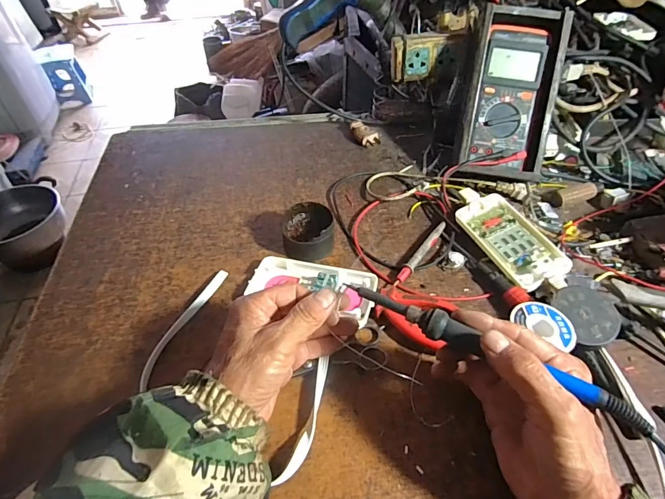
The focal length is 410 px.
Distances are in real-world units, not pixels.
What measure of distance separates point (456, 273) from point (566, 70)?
374 millimetres

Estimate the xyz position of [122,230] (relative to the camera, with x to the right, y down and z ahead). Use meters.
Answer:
(-0.248, -0.022, 0.480)

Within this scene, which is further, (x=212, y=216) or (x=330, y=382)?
(x=212, y=216)

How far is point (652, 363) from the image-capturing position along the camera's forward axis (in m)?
0.380

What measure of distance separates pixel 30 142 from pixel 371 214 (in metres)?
2.091

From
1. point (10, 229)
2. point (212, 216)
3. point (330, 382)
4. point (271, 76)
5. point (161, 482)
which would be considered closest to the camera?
point (161, 482)

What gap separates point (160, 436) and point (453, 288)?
30.9 centimetres

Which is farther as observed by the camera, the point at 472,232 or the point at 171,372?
the point at 472,232

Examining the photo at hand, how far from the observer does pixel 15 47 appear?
1.917 meters

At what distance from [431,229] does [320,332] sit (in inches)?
8.14

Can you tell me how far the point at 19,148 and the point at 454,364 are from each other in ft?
7.463

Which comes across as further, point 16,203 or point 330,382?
point 16,203

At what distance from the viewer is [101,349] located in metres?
0.375

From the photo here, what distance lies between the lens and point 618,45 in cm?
60.1

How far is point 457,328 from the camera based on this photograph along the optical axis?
0.965 ft

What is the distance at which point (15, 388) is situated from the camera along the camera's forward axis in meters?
0.345

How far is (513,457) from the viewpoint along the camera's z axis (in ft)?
0.924

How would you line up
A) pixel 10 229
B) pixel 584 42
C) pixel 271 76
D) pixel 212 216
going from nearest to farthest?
pixel 212 216, pixel 584 42, pixel 10 229, pixel 271 76

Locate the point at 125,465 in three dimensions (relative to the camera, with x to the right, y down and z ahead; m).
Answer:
(-0.118, 0.123, 0.232)

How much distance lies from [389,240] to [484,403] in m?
0.207

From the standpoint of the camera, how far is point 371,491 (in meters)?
0.301

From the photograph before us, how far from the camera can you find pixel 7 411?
331mm

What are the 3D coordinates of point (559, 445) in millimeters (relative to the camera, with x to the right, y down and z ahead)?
(134, 116, 241)
